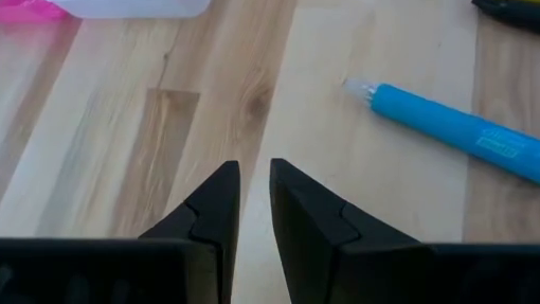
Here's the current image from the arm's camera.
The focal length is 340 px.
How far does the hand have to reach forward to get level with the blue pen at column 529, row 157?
Roughly 1.2 centimeters
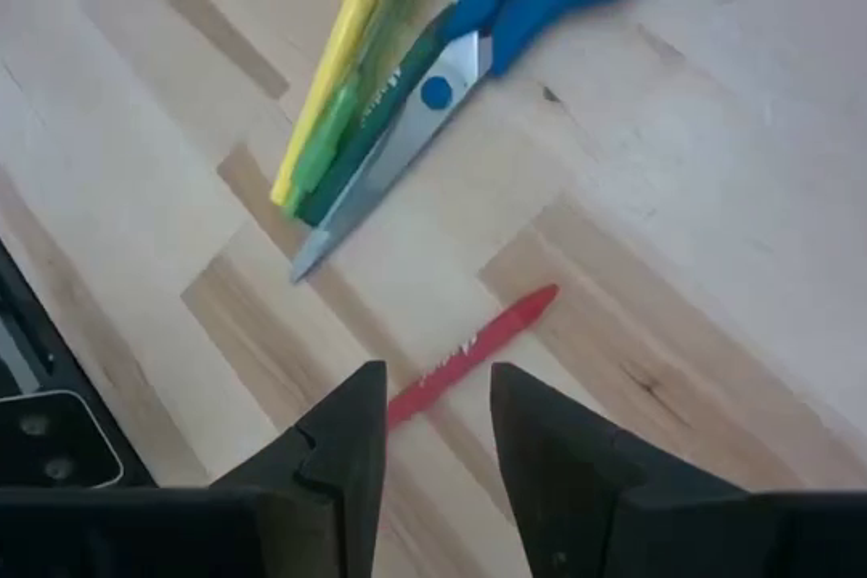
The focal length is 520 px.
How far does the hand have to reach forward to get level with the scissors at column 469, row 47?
Roughly 8.9 centimeters
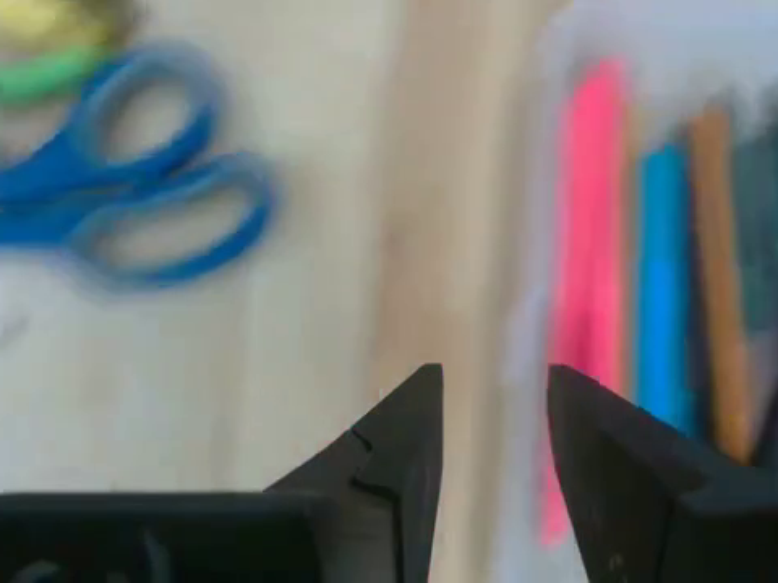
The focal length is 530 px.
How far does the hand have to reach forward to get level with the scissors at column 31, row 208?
Roughly 7.7 centimeters
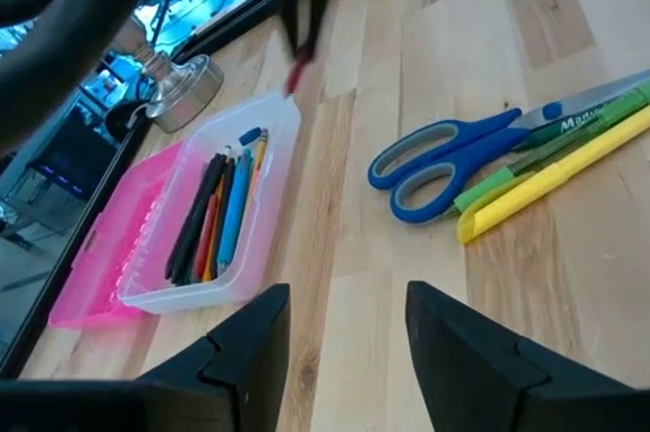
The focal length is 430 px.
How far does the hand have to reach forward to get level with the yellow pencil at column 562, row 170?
Roughly 11.9 centimeters
